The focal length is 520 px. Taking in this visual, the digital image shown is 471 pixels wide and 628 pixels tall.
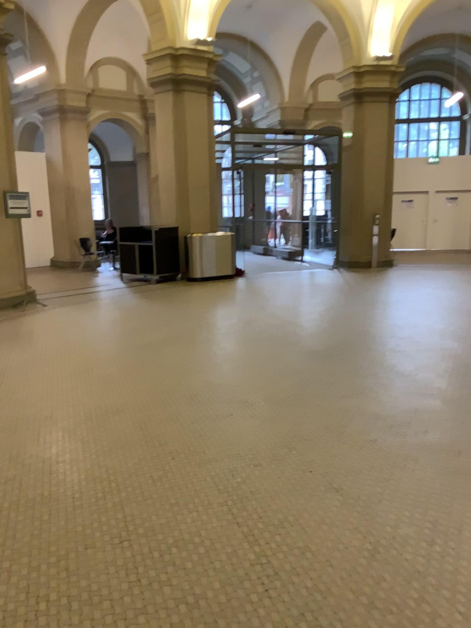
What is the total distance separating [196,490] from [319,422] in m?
1.20

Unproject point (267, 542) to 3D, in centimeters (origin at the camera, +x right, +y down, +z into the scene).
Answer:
(14, 104, 235)

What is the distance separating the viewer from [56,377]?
4668 millimetres

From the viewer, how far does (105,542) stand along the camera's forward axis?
7.79 feet

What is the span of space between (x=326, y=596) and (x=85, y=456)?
5.71 ft

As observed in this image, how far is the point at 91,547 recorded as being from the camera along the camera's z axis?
2340 millimetres

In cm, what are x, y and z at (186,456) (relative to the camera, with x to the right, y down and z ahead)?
(-31, 89, 319)

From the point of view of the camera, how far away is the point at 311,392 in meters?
4.25

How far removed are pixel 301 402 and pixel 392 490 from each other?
4.44ft

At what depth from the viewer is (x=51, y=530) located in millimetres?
2471

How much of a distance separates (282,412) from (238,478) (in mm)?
1025

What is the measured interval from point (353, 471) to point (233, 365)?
216cm

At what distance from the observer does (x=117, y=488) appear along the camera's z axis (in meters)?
2.82

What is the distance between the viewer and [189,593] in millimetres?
2049

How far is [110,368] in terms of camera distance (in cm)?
494

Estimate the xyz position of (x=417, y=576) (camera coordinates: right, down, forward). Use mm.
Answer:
(740, 1083, 2127)

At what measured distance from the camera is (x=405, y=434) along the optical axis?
344 cm
